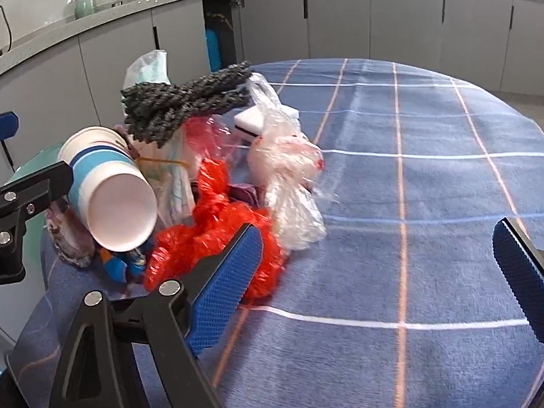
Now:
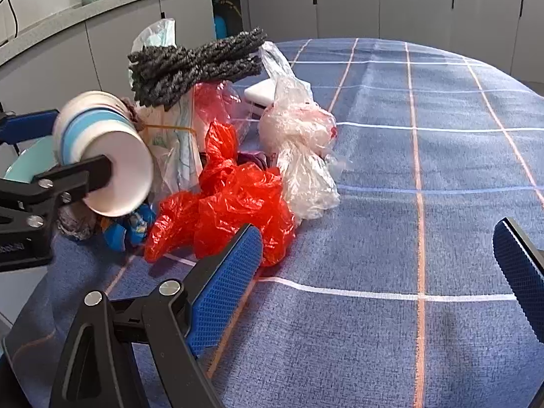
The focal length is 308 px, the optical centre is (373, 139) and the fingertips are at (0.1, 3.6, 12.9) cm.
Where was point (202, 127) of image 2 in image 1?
[193, 158]
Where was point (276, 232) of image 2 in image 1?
[266, 266]
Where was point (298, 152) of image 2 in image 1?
[285, 185]
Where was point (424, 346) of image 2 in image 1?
[403, 370]
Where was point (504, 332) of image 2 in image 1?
[479, 357]
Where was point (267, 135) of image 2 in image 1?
[256, 169]
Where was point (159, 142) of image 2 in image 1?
[152, 174]
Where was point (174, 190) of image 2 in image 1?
[168, 223]
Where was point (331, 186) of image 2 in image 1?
[318, 219]
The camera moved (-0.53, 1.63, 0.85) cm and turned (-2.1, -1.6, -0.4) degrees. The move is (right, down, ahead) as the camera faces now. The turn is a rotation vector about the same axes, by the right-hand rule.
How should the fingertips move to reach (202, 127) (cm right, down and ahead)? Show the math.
Same point in image 1: (193, 158)
Lens distortion: too large to triangulate
Depth by eye ≈ 21.0 cm
Right of the camera ≈ -13.2 cm
Down from the camera ≈ -0.9 cm
Offset = (right, down, depth) - fingertips = (-13.2, -0.9, 21.0) - (0.1, 3.6, 12.9) = (-13.3, -4.5, 8.1) cm
Would closing now pinch that exact spot? no
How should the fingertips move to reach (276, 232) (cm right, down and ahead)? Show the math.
Same point in image 1: (266, 266)
Lens distortion: too large to triangulate
Depth by eye ≈ 14.6 cm
Right of the camera ≈ -4.9 cm
Down from the camera ≈ 4.7 cm
Offset = (right, down, depth) - fingertips = (-4.9, 4.7, 14.6) - (0.1, 3.6, 12.9) = (-5.0, 1.1, 1.7) cm
Would closing now pinch that exact spot? no
